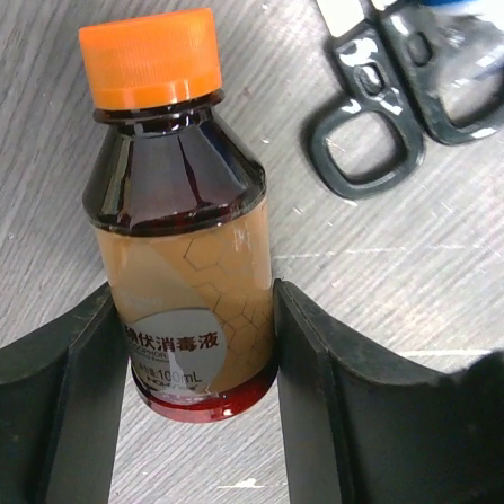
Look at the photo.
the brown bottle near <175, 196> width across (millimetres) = 41
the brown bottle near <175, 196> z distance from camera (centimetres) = 9.5
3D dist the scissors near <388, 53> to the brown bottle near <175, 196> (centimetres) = 6.8
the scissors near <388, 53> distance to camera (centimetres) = 11.3
